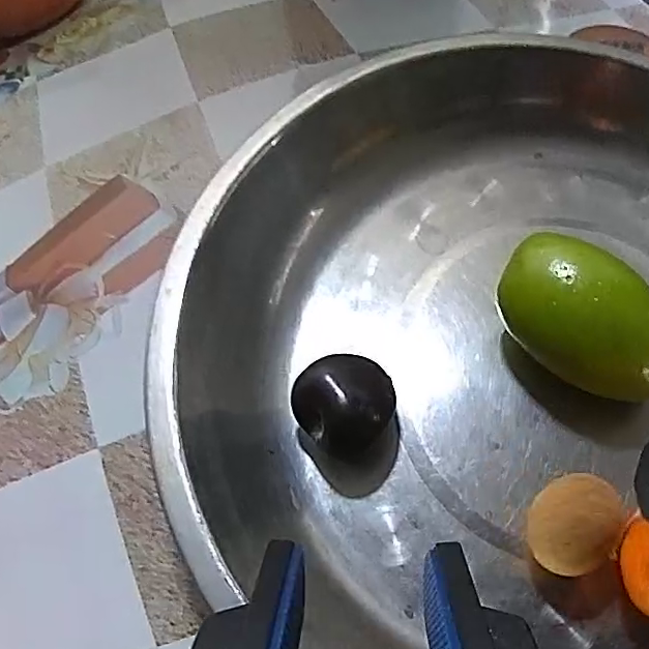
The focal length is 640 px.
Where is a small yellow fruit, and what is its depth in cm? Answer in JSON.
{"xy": [579, 514], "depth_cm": 15.0}
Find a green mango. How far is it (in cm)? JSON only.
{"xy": [584, 314], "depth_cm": 15.6}
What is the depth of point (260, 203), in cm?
18.0
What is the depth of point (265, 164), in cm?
17.8
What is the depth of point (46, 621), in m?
0.161
